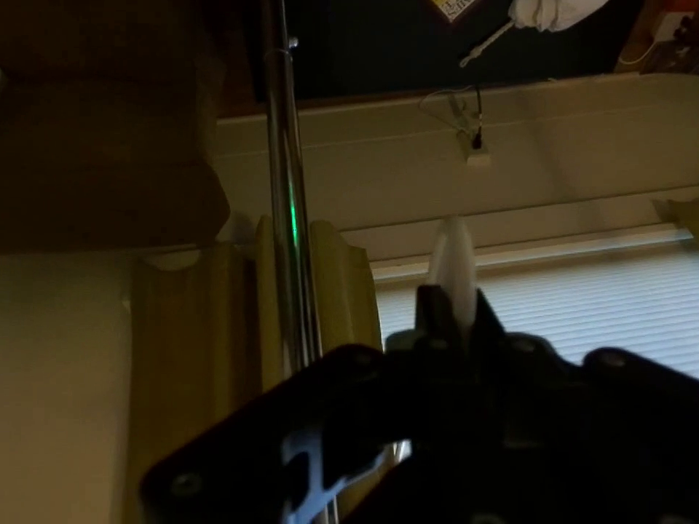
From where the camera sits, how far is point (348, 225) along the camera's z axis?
1477mm

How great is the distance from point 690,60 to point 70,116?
1721 mm

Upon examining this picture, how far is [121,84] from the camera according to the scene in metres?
1.188

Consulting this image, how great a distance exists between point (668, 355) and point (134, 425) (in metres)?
1.197

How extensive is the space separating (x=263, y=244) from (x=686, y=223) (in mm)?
1063

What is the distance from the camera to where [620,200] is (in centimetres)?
144.6

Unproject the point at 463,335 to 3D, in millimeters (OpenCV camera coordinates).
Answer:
(31, 20, 144)

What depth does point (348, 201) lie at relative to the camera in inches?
59.80

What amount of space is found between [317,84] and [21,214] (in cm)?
69.3

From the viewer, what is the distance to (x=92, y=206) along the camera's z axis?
110.5 cm

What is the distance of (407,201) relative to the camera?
1.516 m

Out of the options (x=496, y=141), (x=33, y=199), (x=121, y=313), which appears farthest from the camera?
(x=496, y=141)

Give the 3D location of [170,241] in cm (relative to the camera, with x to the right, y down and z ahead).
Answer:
(-40.2, -4.5, 120.2)

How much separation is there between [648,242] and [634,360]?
1.422 m

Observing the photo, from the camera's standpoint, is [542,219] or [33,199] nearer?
[33,199]

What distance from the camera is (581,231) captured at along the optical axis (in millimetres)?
1404

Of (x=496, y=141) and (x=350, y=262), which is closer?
(x=350, y=262)

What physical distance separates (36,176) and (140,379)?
474 mm

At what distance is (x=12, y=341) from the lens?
1249 mm

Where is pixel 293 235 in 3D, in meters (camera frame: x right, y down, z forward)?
(-0.041, -0.019, 0.384)

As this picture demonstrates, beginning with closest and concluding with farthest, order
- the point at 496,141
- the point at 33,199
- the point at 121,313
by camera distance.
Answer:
the point at 33,199 → the point at 121,313 → the point at 496,141

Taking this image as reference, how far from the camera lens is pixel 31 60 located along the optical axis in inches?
43.88

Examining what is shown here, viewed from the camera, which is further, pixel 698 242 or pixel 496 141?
pixel 496 141
